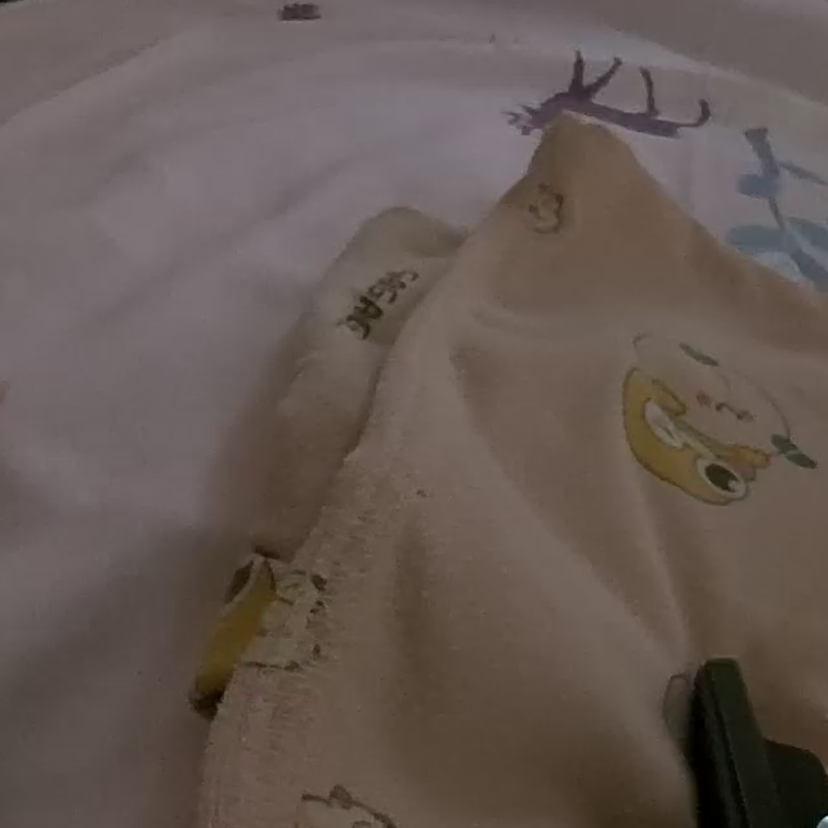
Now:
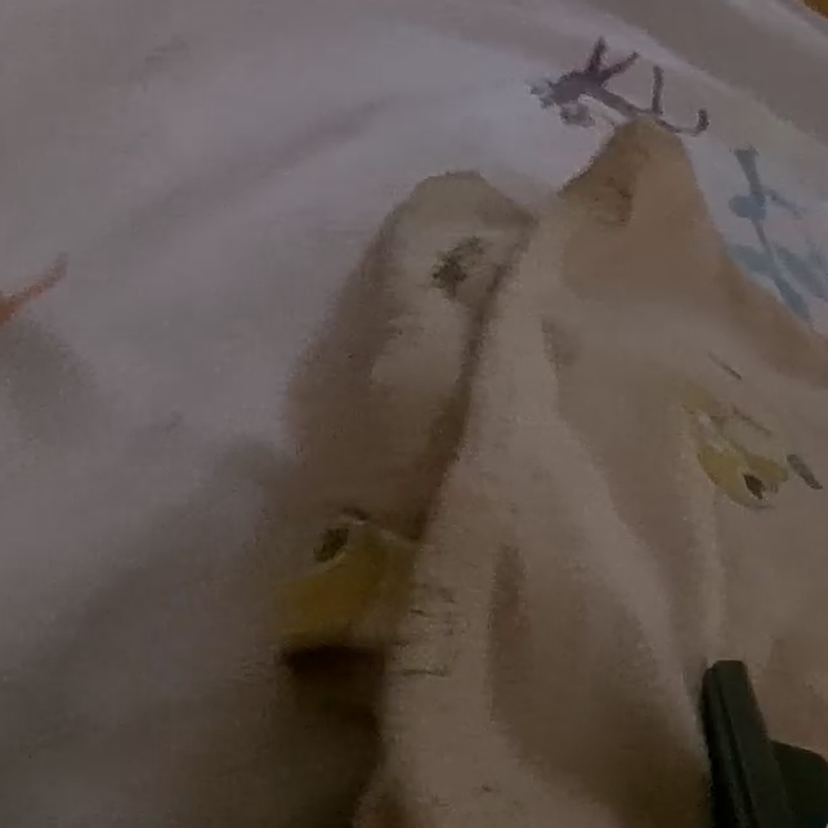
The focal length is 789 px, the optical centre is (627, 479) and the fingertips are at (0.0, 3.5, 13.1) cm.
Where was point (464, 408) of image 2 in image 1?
[355, 445]
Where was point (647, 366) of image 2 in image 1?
[590, 370]
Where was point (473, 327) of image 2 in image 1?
[380, 360]
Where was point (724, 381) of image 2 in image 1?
[693, 370]
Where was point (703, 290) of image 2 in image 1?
[679, 278]
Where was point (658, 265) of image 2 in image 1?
[616, 262]
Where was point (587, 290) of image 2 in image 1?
[520, 302]
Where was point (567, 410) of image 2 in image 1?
[478, 431]
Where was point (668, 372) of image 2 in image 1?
[619, 372]
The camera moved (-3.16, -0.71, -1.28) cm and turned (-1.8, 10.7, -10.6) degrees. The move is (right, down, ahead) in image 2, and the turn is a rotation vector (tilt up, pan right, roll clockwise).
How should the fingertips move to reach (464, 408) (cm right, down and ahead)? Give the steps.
Match in image 1: (355, 445)
Lens distortion: small
Without the rotation = (355, 445) rotated by (1.8, -10.7, 10.6) degrees = (191, 348)
Shift in x = 191 − 464 = -273 px
Pixels from centre = 191 − 627 = -436 px
Depth = (focal length × move right − pixels from centre × move ahead) ÷ shift = (789 × (-3.16) − (-436) × (-1.28)) ÷ (-273) = (-2493.24 − 558.08) ÷ (-273) = -3051.32 ÷ (-273) = 11.2 cm
Right of the camera = (x − centre x) × depth ÷ focal length = (464 − 627) × 11.2 ÷ 789 = -2.3 cm
Down from the camera = (y − centre y) × depth ÷ focal length = (408 − 479) × 11.2 ÷ 789 = -1.0 cm
From the fingertips = (right, down, depth) − fingertips = (-2.3, -1.0, 11.2) − (0.0, 3.5, 13.1) = (-2.3, -4.5, -1.9) cm
Between the fingers? no
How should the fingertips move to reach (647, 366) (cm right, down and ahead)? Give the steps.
Match in image 1: (590, 370)
Lens distortion: small
Without the rotation = (590, 370) rotated by (1.8, -10.7, 10.6) degrees = (464, 323)
Shift in x = 464 − 647 = -183 px
Pixels from centre = 464 − 627 = -163 px
Depth = (focal length × move right − pixels from centre × move ahead) ÷ shift = (789 × (-3.16) − (-163) × (-1.28)) ÷ (-183) = (-2493.24 − 208.64) ÷ (-183) = -2701.88 ÷ (-183) = 14.8 cm
Right of the camera = (x − centre x) × depth ÷ focal length = (647 − 627) × 14.8 ÷ 789 = 0.4 cm
Down from the camera = (y − centre y) × depth ÷ focal length = (366 − 479) × 14.8 ÷ 789 = -2.1 cm
From the fingertips = (right, down, depth) − fingertips = (0.4, -2.1, 14.8) − (0.0, 3.5, 13.1) = (0.4, -5.6, 1.7) cm
Between the fingers? no
